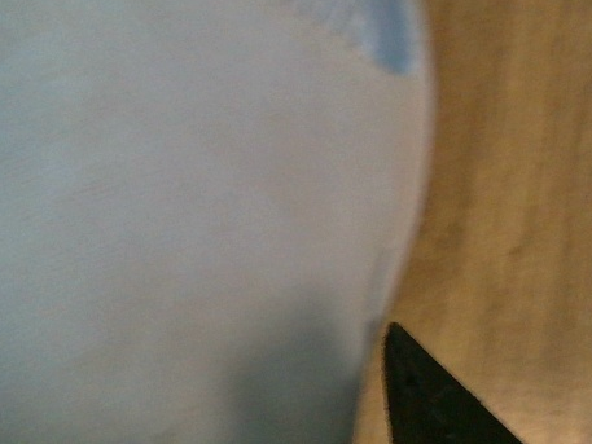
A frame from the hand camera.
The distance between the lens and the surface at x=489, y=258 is 13 cm.
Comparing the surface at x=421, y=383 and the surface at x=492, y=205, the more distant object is the surface at x=492, y=205.
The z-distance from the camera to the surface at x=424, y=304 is 12 cm.
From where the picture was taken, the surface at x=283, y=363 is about 8 cm away.
